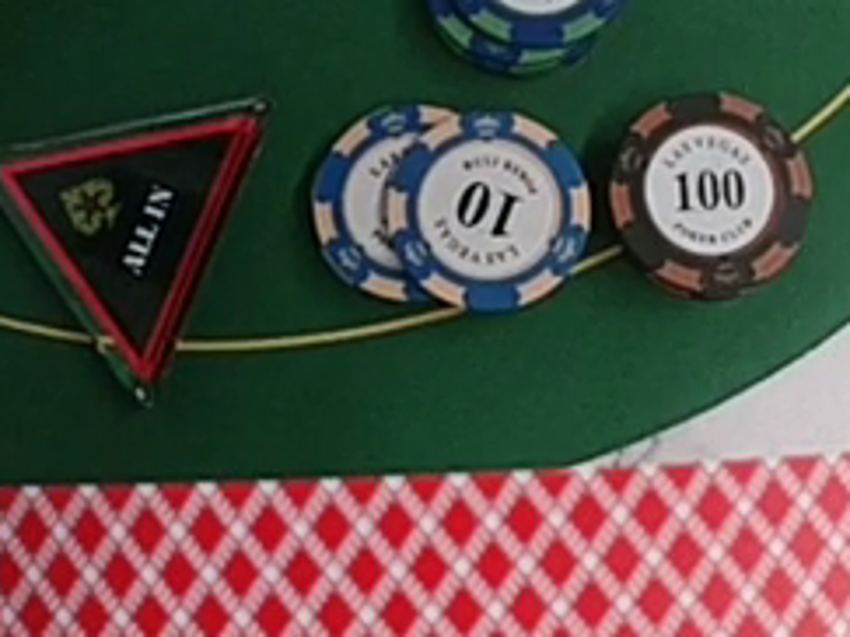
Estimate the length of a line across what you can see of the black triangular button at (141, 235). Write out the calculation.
Real span: about 5.2 cm
Opposite edges: (120, 132), (168, 365)
Span in pixels = sqrt((168 - 120)^2 + (365 - 132)^2) = 238 px
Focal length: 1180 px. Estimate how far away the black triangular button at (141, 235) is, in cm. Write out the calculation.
Depth = focal length * real span / span in pixels = 1180 * 5.2 / 238 = 25.8 cm
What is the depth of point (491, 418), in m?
0.238
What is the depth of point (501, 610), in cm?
7.0
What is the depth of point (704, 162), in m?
0.227
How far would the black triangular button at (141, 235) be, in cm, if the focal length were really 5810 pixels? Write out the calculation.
Depth = focal length * real span / span in pixels = 5810 * 5.2 / 238 = 126.9 cm
